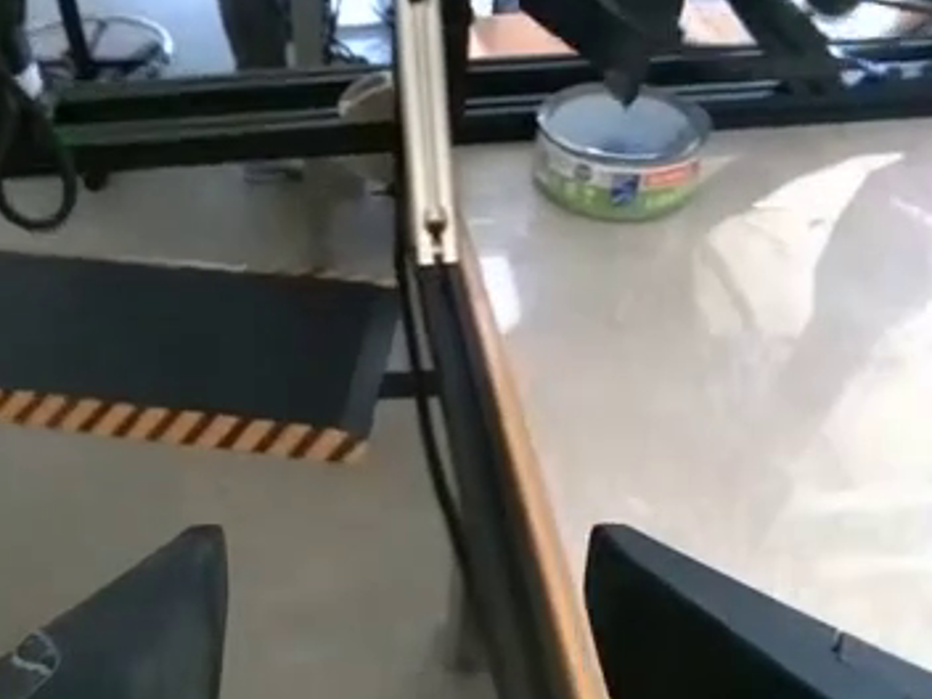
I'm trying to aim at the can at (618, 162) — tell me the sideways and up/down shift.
0.125 m right; 0.029 m up.
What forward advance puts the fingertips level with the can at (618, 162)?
0.351 m.
